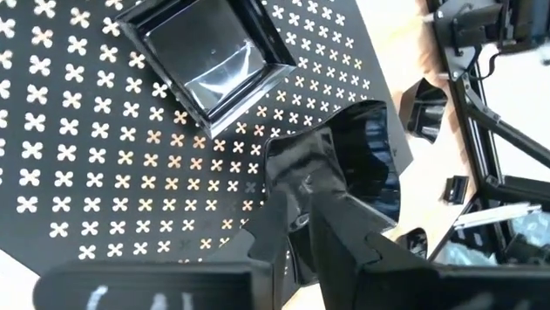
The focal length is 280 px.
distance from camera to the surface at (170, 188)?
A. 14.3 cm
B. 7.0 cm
A. 14.3 cm
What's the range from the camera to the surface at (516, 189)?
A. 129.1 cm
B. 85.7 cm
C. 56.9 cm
C. 56.9 cm
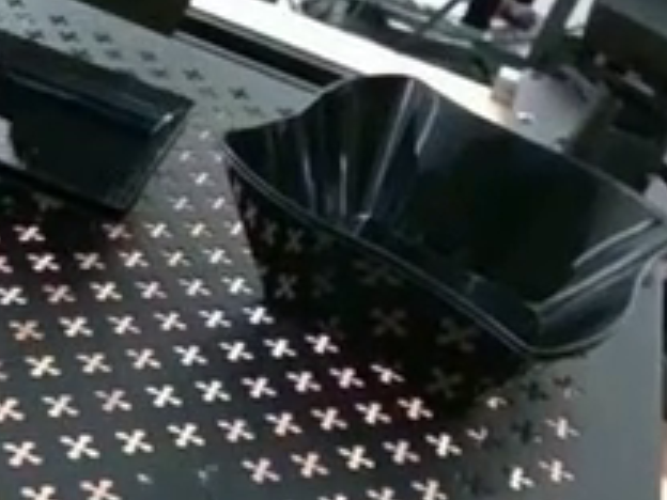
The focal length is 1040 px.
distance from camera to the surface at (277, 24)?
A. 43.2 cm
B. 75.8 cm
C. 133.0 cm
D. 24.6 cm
B. 75.8 cm
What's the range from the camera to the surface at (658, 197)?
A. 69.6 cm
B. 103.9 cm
A. 69.6 cm
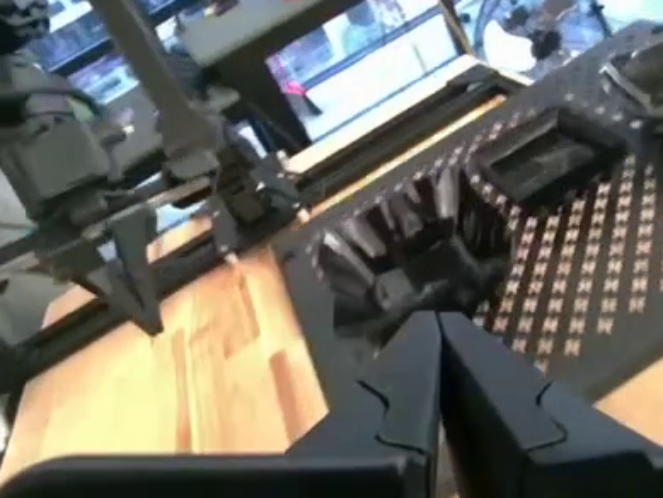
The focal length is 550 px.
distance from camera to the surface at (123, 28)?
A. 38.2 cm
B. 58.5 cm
B. 58.5 cm
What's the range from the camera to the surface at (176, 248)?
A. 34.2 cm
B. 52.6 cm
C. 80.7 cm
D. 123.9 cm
C. 80.7 cm
